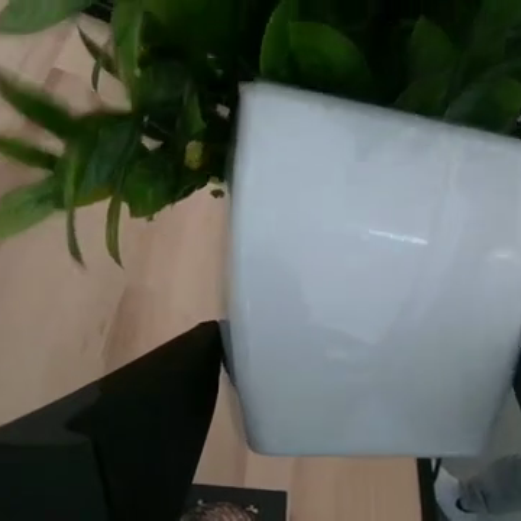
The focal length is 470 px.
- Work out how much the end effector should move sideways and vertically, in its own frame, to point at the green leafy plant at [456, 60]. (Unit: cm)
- right by 1.7 centimeters and up by 6.2 centimeters
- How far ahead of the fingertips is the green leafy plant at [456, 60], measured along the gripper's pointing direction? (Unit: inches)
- 0.4 inches
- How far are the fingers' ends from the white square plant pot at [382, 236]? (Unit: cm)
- 3.2 centimeters
